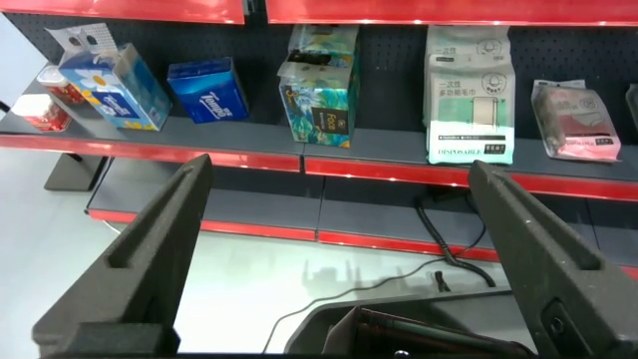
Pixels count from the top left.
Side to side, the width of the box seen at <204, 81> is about 14.6 cm.
